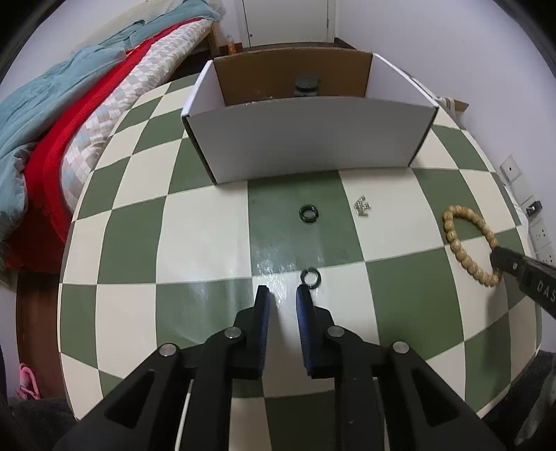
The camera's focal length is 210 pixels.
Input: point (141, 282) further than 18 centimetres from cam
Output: No
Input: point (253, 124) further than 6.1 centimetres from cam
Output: Yes
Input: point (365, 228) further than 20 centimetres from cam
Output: No
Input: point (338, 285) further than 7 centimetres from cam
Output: Yes
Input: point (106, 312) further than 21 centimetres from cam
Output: No
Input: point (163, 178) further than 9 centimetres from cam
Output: Yes
